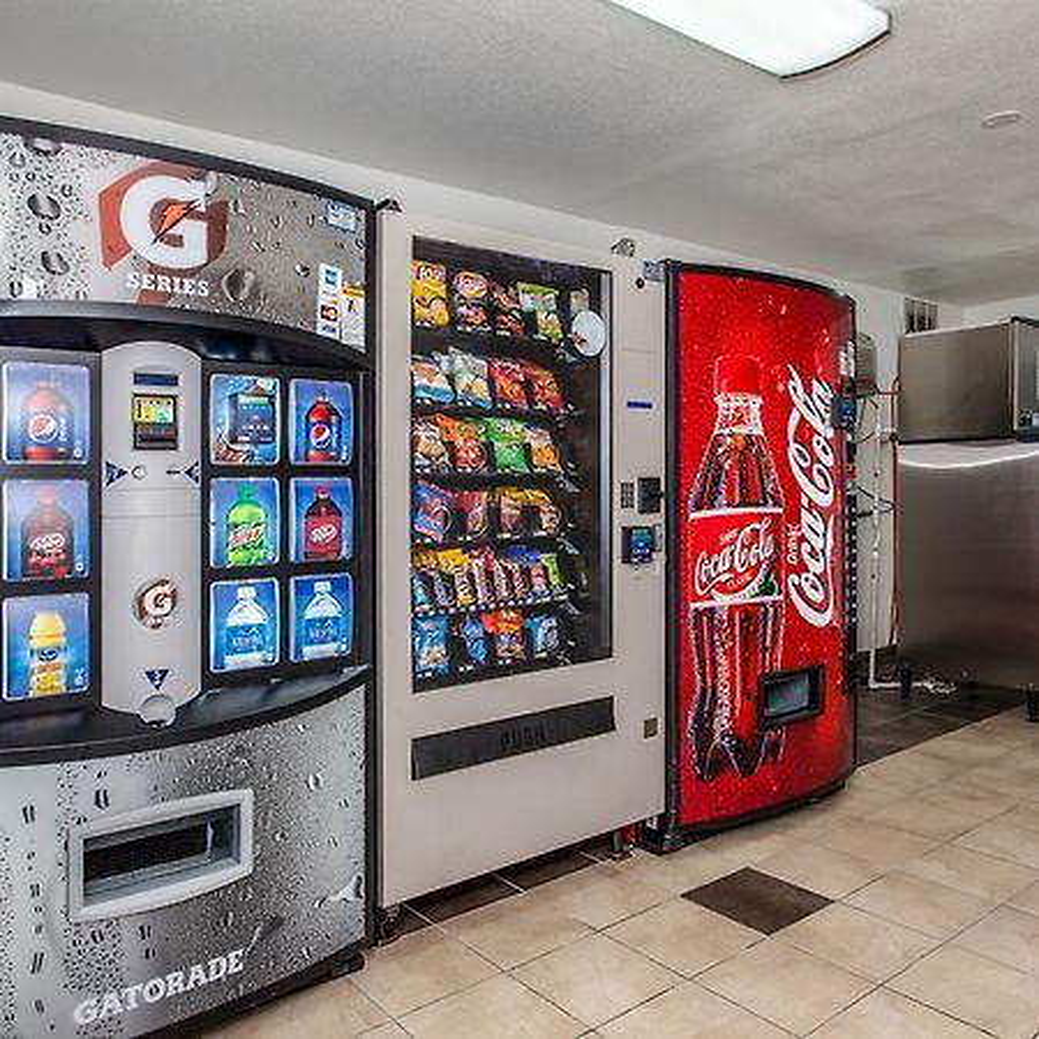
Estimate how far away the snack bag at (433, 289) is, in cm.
275.2
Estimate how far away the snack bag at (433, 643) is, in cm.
278.7
